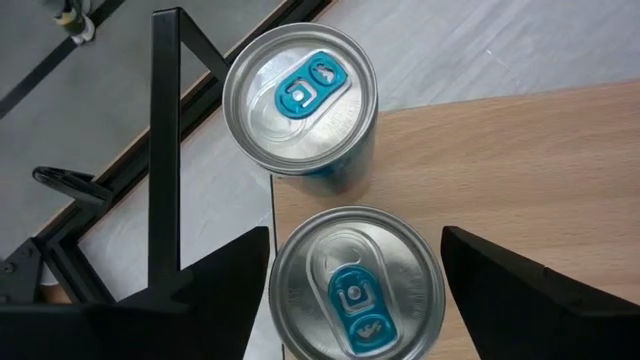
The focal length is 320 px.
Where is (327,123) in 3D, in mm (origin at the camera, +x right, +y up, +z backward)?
(1, 19, -104)

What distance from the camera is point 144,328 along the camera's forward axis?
4.5 cm

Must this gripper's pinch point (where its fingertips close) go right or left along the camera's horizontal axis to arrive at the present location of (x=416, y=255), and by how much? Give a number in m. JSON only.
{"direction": "right", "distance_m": 0.018}

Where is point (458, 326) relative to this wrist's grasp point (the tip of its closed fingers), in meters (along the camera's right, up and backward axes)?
(0.077, -0.074, -0.098)

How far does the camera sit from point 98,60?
135.7 centimetres

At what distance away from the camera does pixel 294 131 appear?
0.344 feet

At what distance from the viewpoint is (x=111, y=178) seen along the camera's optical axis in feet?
0.974

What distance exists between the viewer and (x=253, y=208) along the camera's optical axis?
0.939 ft

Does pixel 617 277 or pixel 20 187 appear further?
pixel 20 187

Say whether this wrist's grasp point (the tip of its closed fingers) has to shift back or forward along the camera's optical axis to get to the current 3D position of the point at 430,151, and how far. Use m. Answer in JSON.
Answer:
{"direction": "forward", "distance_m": 0.118}

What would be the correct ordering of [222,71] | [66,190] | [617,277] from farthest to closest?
[66,190], [617,277], [222,71]

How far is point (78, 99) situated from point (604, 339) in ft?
5.644

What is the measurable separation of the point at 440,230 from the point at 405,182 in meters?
0.040

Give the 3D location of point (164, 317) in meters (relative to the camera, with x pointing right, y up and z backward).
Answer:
(-0.025, -0.021, -0.050)

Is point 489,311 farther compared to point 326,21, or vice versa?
point 326,21

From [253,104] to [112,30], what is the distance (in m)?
1.660

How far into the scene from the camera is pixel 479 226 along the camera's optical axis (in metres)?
0.217

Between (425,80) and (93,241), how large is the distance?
1.106 feet

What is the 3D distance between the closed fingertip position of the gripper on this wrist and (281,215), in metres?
0.134

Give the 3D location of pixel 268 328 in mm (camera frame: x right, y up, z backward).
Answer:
(-45, -120, -267)

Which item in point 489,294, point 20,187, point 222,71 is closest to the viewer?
point 489,294

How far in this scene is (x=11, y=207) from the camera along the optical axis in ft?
4.310

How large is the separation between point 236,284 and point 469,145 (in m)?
0.198

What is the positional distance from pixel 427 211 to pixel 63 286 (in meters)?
0.311

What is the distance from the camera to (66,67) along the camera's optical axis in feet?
4.516

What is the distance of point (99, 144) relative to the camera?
129.6cm

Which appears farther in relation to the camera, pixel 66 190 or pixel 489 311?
pixel 66 190
